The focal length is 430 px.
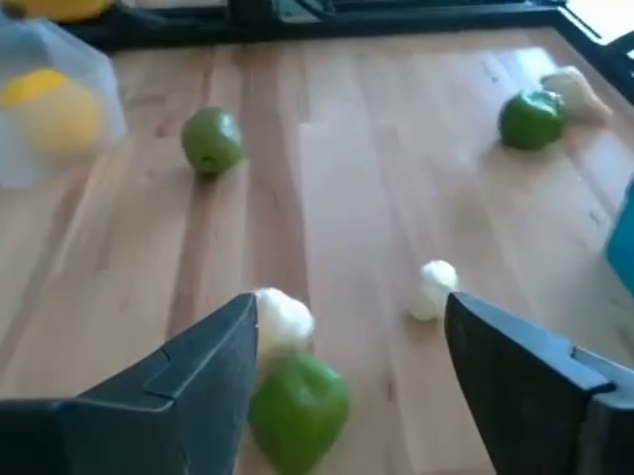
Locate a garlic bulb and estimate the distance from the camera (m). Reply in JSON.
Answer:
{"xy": [283, 318], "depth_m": 0.219}

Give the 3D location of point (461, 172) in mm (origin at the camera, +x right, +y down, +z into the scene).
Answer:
(117, -53, 346)

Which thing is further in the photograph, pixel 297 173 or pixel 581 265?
pixel 297 173

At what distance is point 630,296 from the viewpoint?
26.4cm

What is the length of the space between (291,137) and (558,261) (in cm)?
23.3

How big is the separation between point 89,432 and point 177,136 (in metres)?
0.381

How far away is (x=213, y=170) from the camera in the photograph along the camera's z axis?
1.106ft

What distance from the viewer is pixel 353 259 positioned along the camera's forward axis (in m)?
0.290

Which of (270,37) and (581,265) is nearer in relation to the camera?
(581,265)

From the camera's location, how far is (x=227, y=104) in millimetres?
420

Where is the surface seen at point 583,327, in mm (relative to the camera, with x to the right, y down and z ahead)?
(157, 54, 251)

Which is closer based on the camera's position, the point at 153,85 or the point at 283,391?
the point at 283,391

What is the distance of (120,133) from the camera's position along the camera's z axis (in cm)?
38.8

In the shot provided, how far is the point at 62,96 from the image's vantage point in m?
0.326

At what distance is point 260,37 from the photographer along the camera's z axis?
1.664ft

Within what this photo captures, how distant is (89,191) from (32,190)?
4.8cm

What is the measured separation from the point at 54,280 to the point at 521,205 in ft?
1.093

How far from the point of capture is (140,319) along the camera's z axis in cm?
26.3
